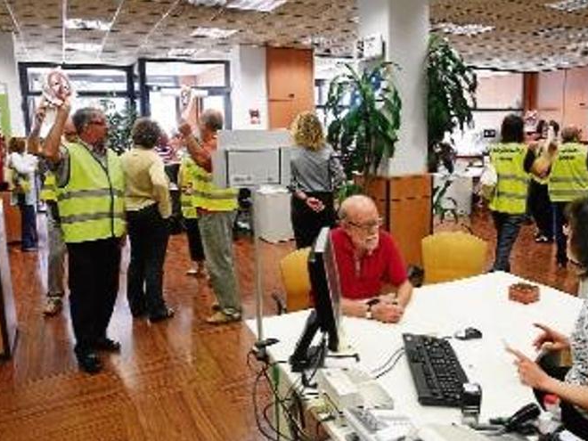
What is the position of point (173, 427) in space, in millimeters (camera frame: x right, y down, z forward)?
(-593, 1017, 2747)

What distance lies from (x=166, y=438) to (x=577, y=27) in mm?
8251

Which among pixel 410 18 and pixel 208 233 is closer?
pixel 208 233

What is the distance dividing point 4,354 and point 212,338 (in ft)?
4.31

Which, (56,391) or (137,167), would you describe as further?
(137,167)

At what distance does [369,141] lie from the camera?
4889 mm

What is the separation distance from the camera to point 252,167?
2.60m

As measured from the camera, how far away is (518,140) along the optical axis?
464cm

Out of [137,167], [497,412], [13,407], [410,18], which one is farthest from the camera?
[410,18]

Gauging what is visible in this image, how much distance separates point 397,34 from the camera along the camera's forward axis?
16.0 feet

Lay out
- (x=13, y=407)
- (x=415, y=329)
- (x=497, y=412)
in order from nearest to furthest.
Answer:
(x=497, y=412) → (x=415, y=329) → (x=13, y=407)

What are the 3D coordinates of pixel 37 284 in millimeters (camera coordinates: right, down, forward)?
(-2454, 616, 5413)

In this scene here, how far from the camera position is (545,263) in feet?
18.7

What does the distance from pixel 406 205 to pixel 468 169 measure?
4.62 metres

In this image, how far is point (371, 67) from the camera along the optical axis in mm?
5126

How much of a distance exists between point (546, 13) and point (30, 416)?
7.22 metres

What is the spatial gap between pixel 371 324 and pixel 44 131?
2.34 meters

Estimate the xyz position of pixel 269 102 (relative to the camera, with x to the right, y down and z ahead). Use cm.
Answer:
(-40, -193, 908)

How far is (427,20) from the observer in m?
5.01

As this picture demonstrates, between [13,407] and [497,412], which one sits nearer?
[497,412]

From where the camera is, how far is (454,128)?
17.1 ft

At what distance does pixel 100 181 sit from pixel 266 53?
6323 mm

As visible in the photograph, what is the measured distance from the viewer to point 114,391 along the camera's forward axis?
3.14 metres
